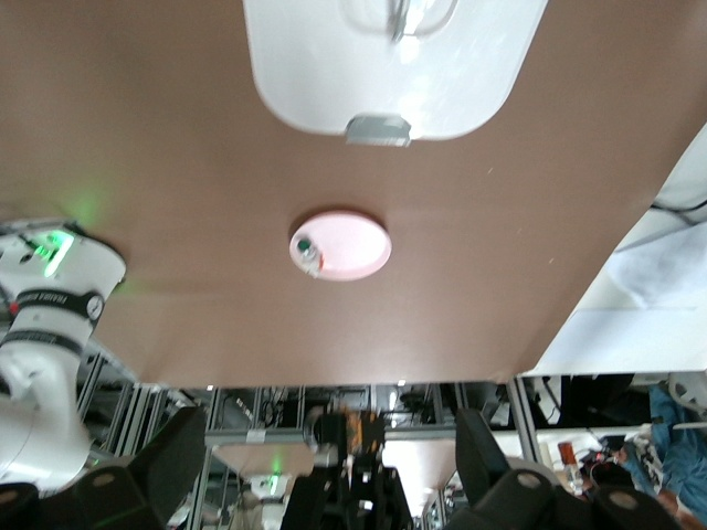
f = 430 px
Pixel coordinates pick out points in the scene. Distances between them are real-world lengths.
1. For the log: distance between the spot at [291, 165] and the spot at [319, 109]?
0.249 metres
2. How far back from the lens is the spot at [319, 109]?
0.407 metres
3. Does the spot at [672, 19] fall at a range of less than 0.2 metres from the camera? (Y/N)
N
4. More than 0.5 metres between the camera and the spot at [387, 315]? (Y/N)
Y
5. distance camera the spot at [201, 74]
0.530 metres
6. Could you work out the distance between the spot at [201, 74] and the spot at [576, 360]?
1.207 metres
